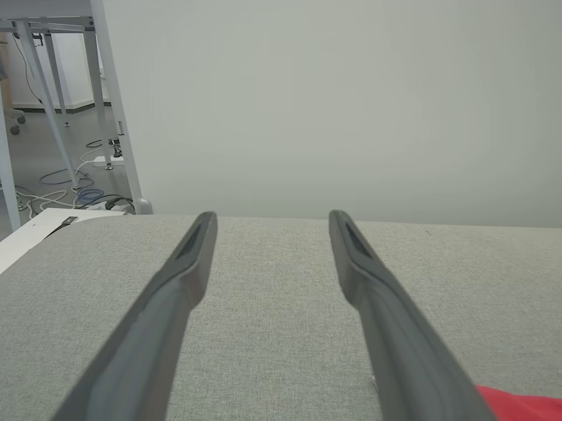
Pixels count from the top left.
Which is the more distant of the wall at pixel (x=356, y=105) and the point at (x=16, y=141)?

The point at (x=16, y=141)

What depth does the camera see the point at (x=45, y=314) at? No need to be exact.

30 centimetres

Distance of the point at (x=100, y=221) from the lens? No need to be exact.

48 centimetres

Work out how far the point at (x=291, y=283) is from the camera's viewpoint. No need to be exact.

36 centimetres

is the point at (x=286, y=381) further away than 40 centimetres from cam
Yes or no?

No

